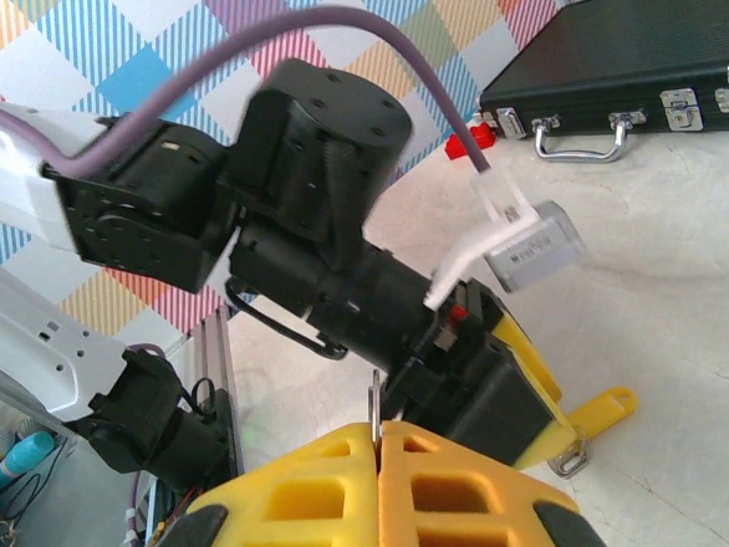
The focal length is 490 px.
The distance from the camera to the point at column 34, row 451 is 0.740 metres.
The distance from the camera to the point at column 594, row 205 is 0.440 metres.
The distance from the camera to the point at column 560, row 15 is 0.622 metres.
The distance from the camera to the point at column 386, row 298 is 0.247 metres.
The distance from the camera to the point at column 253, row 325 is 0.670 metres.
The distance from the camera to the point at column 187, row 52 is 0.627 metres.
